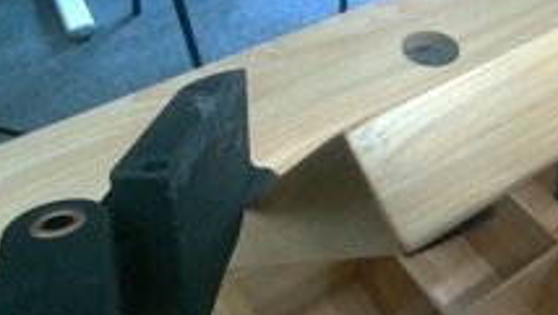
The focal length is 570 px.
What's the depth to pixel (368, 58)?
46.6 centimetres

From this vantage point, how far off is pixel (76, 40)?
149.5 centimetres

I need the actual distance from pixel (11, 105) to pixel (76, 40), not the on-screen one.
24.3 centimetres

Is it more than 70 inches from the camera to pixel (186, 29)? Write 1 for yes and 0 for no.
0

